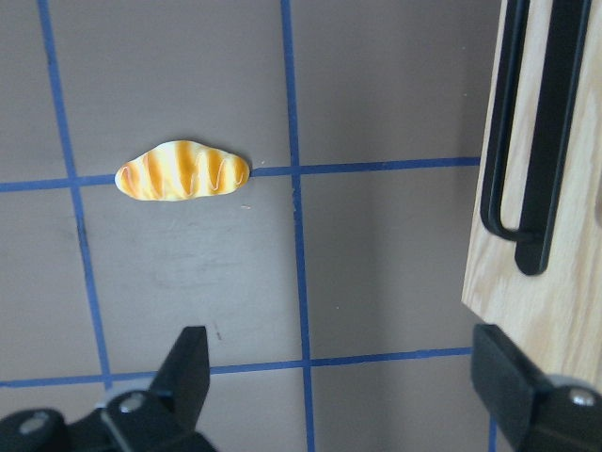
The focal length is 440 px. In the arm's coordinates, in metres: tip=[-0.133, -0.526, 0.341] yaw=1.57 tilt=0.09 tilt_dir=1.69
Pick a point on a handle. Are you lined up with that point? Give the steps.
Handle: pixel (569, 16)
Where the gripper would land: (299, 200)
Gap right in the image ≈ 0.142 m
Gap up in the image ≈ 0.132 m
Image right, in the arm's axes = (cos(yaw), sin(yaw)) = (cos(1.57), sin(1.57)) = (0.001, 1.000)
Image up, in the arm's axes = (-sin(yaw), cos(yaw)) = (-1.000, 0.001)
Move = gap right × image right + gap up × image up = 0.142 × (0.001, 1.000) + 0.132 × (-1.000, 0.001) = (-0.132, 0.142) m
Target = tip + move = (-0.133, -0.526) + (-0.132, 0.142) = (-0.265, -0.384) m
Distance to move = √((-0.132)² + 0.142²) = 0.194 m
Lined up (within 0.02 m)? 0.194 ≥ 0.02, so no
